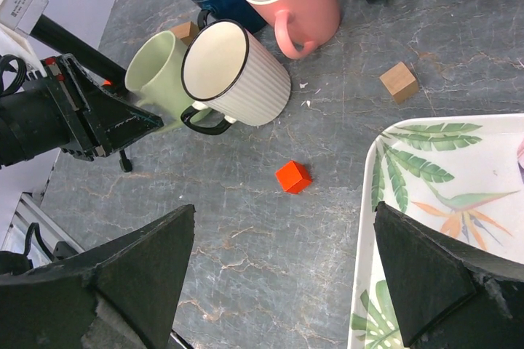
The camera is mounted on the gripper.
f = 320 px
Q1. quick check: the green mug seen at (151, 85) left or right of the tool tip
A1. Left.

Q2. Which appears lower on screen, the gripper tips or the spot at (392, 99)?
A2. The gripper tips.

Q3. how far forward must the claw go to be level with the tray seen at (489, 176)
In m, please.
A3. 0.084 metres.

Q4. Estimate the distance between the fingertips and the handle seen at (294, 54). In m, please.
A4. 0.207 metres.

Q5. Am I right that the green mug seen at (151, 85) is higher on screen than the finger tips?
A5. Yes.

